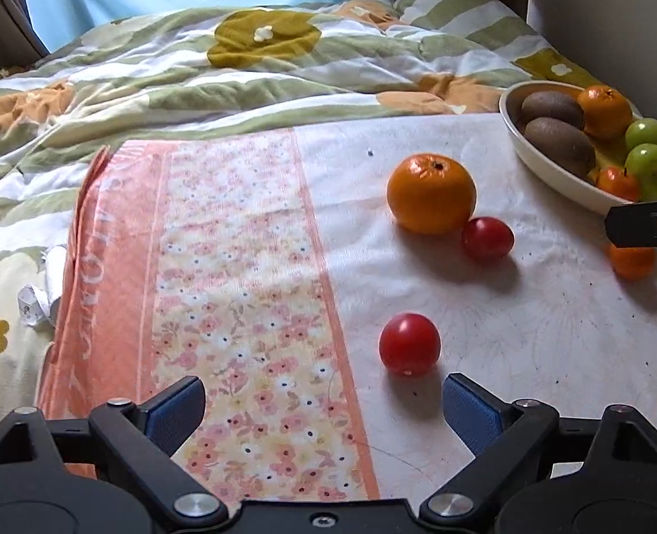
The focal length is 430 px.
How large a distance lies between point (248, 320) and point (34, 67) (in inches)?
53.28

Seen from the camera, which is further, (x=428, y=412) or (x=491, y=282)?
(x=491, y=282)

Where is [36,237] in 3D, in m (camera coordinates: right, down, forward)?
(-0.444, -0.049, 0.545)

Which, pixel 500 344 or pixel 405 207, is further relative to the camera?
pixel 405 207

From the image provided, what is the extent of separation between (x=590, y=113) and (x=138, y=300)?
40.7 centimetres

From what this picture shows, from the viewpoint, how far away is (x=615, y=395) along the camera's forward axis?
19.6cm

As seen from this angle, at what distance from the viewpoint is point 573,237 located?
0.274 meters

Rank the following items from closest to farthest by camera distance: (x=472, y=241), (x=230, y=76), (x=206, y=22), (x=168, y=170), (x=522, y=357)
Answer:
(x=522, y=357) < (x=472, y=241) < (x=168, y=170) < (x=230, y=76) < (x=206, y=22)

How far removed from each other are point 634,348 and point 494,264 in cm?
10.8

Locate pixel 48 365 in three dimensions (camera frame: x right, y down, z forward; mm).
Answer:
(-135, 46, 172)

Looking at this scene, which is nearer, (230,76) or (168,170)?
(168,170)

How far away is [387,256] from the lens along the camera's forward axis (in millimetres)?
263

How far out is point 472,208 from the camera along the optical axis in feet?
0.858

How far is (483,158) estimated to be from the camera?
0.331 meters

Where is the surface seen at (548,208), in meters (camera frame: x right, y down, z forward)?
(0.165, -0.045, 0.293)

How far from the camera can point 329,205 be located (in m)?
0.294

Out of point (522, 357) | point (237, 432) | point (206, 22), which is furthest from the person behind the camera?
point (206, 22)

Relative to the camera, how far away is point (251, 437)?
192 mm

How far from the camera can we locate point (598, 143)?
34.4 cm

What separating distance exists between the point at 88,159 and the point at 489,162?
2.184 ft

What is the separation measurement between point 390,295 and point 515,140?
0.169 meters

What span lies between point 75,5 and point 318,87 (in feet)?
3.520

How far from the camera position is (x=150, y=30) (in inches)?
36.59
